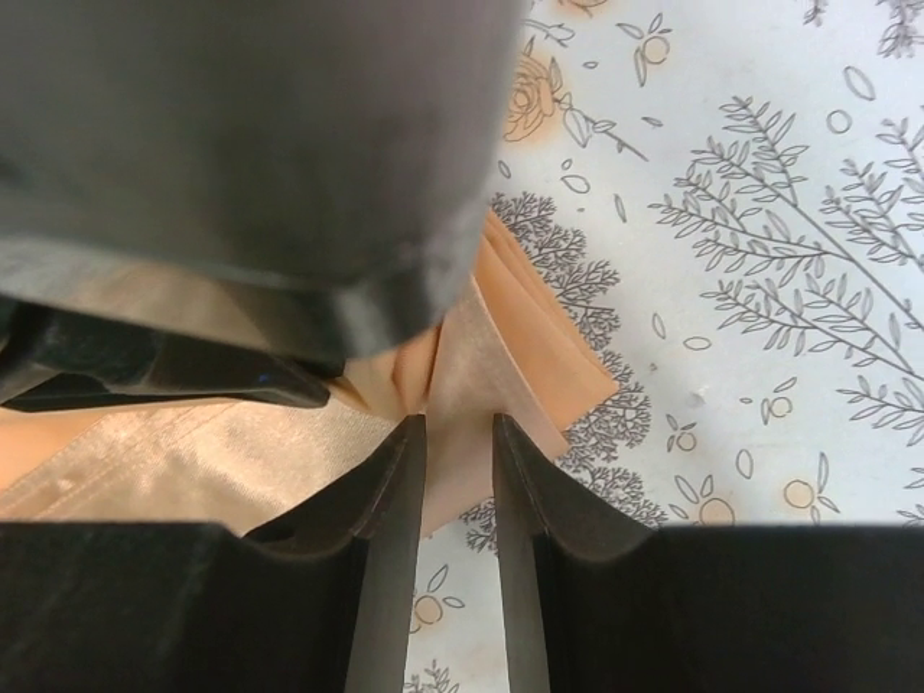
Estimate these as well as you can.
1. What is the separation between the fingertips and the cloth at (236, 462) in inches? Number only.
3.3
